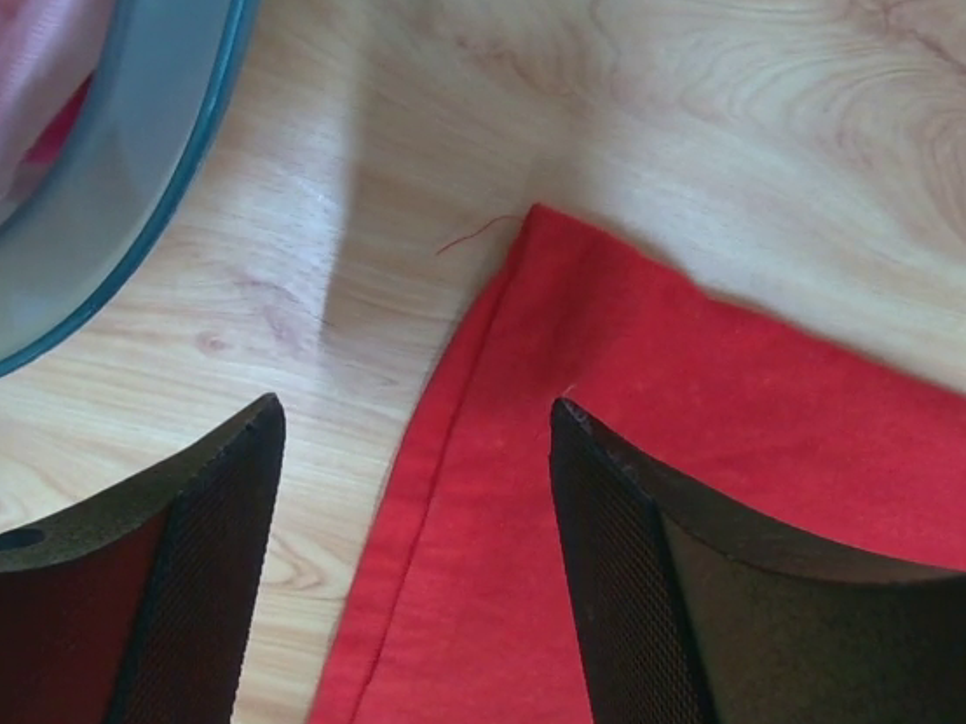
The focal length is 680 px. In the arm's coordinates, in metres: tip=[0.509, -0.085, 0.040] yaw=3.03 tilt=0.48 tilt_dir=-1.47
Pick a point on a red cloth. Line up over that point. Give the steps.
Red cloth: pixel (455, 644)
Going straight down, the gripper lands at: (425, 372)
Error right in the image ≈ 0.011 m
Error up in the image ≈ -0.094 m
Image right, in the arm's axes = (cos(yaw), sin(yaw)) = (cos(3.03), sin(3.03)) = (-0.994, 0.111)
Image up, in the arm's axes = (-sin(yaw), cos(yaw)) = (-0.111, -0.994)
Move = error right × image right + error up × image up = 0.011 × (-0.994, 0.111) + (-0.094) × (-0.111, -0.994) = (0.000, 0.095) m
New position = tip + move = (0.509, -0.085) + (0.000, 0.095) = (0.509, 0.010) m
Distance to move = √(0.000² + 0.095²) = 0.095 m
Lined up before moving (within 0.02 m)? 0.095 ≥ 0.02, so no
